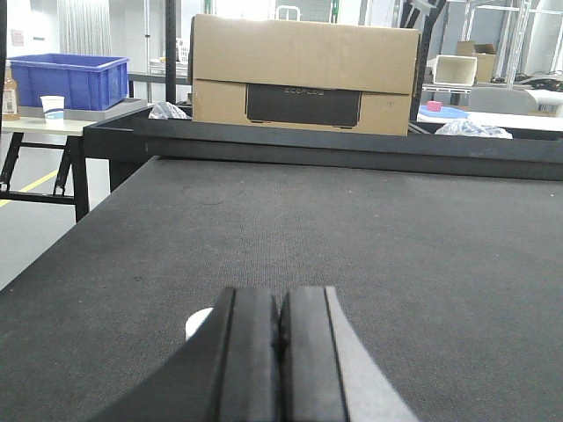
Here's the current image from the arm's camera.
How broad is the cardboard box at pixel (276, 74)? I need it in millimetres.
approximately 216 millimetres
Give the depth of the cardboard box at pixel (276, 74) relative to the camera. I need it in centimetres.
approximately 89.6 centimetres
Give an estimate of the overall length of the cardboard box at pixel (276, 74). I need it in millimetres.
approximately 465 millimetres
